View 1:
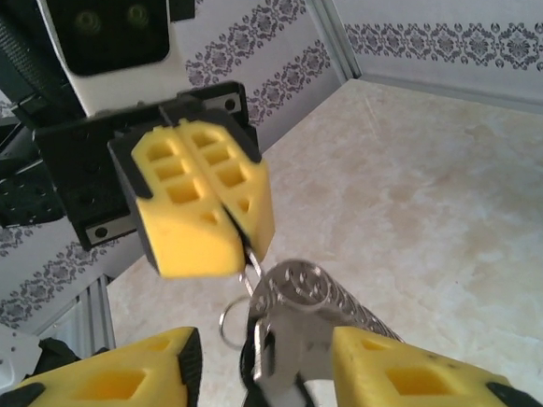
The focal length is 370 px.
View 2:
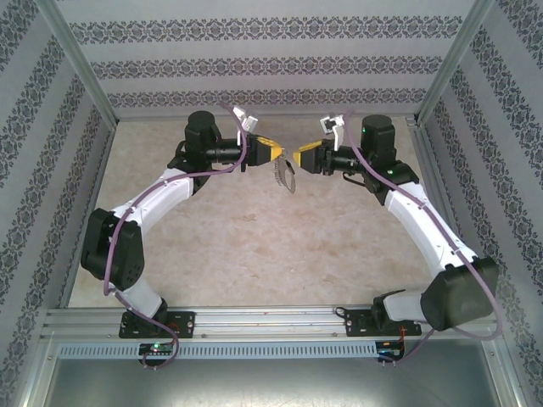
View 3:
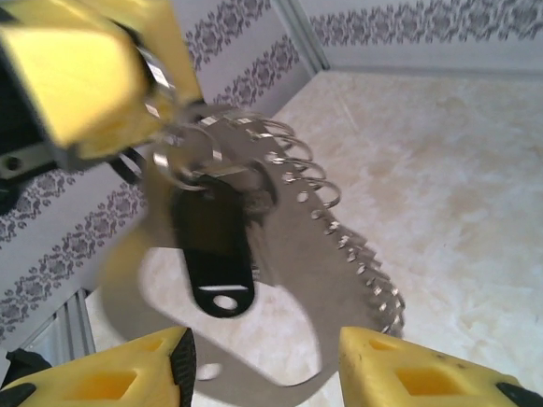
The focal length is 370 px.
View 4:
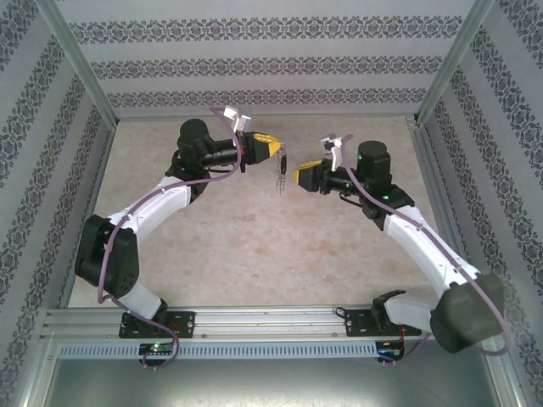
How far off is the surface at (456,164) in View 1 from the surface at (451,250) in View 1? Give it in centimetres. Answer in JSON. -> {"estimate_cm": 14.7}
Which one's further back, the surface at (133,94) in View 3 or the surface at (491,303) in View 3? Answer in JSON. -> {"estimate": "surface at (491,303) in View 3"}
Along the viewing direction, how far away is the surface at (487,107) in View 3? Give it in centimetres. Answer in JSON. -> {"estimate_cm": 49.9}
